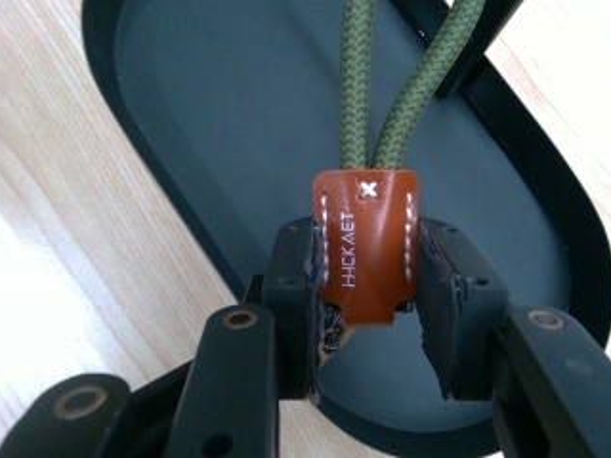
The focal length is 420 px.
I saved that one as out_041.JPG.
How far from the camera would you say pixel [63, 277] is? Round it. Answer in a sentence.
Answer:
Looking through the camera, pixel [63, 277] is about 21 cm away.
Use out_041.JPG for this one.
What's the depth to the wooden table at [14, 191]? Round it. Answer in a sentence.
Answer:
Looking through the camera, the wooden table at [14, 191] is about 21 cm away.
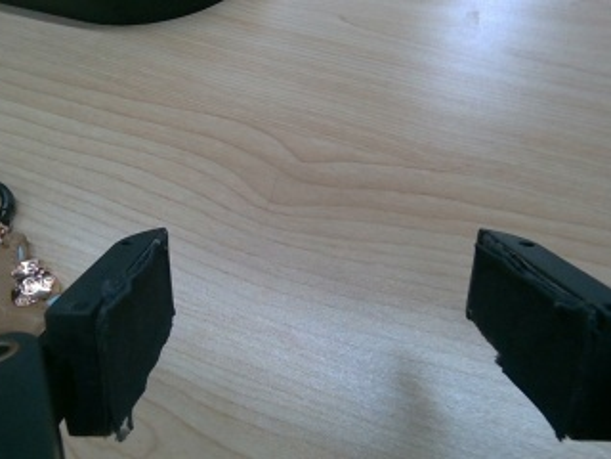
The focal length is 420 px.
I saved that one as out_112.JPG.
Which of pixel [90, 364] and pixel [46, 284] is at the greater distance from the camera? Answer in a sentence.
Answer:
In this photo, of pixel [90, 364] and pixel [46, 284], the more distant one is pixel [46, 284].
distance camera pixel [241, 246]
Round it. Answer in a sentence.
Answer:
The depth of pixel [241, 246] is 16 cm.
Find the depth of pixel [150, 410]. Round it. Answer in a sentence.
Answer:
The estimated depth of pixel [150, 410] from the camera is 13 cm.
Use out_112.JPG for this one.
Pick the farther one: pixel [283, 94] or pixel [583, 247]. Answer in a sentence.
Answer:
Checking pixel [283, 94] against pixel [583, 247], the farther from the camera turns out to be pixel [283, 94].
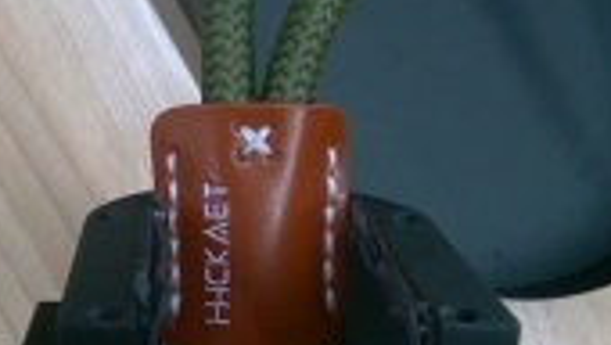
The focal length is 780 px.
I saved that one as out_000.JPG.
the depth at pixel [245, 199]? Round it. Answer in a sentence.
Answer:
In this image, the depth of pixel [245, 199] is roughly 9 cm.
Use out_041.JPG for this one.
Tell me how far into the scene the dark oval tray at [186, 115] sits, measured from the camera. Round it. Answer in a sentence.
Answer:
The dark oval tray at [186, 115] appears at a camera distance of 22 cm.
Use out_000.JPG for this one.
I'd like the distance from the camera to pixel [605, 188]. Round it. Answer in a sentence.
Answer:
Pixel [605, 188] lies at roughly 26 cm from the camera.
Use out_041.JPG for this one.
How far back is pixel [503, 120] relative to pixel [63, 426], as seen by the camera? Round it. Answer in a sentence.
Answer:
The depth gap between pixel [63, 426] and the farther pixel [503, 120] is 15 cm.
